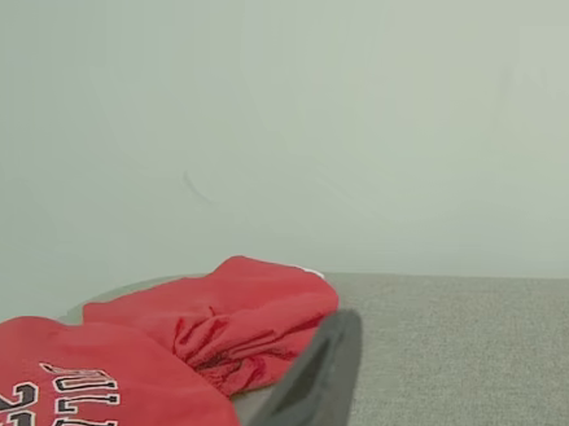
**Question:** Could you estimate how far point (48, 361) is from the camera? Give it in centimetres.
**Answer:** I'd estimate 32.5 centimetres.

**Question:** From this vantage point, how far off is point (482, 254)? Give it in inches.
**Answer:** Approximately 24.5 inches.

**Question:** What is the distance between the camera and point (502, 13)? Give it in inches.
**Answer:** It's roughly 22.1 inches from the lens.

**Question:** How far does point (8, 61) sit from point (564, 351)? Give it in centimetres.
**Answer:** It comes to 61.7 centimetres.

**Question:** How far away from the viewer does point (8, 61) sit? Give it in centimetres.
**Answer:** I'd say 72.9 centimetres.

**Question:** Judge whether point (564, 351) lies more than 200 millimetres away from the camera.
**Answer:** yes

